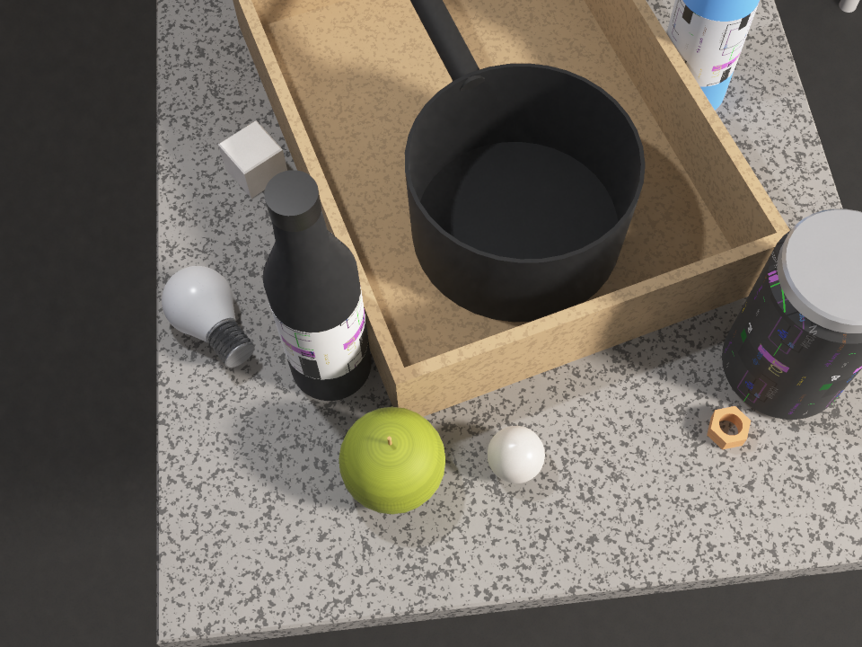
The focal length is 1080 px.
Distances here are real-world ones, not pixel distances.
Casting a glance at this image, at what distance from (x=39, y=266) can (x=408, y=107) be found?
898mm

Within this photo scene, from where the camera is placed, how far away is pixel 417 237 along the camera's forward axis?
2.624ft

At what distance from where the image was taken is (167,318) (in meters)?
0.792

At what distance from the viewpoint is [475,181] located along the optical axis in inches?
34.12

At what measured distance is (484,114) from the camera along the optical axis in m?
0.846

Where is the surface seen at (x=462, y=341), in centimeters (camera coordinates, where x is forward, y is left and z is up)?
(80.9, -2.4, -1.3)

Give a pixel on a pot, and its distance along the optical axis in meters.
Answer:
(517, 181), 0.866 meters

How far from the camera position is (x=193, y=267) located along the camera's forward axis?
2.601 feet

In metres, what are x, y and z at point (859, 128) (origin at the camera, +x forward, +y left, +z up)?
(1.692, -0.669, 0.305)

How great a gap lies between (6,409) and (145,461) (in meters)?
0.215

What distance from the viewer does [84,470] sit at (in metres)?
1.461

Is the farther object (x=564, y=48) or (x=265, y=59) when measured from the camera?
(x=564, y=48)

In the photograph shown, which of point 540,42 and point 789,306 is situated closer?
point 789,306

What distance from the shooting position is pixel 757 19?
0.946 m

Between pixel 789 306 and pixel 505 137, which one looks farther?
pixel 505 137

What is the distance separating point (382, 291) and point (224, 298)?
120 millimetres

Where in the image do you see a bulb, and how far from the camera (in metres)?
(206, 312), 0.777 metres

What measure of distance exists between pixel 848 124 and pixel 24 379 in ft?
4.248

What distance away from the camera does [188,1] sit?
3.159 ft
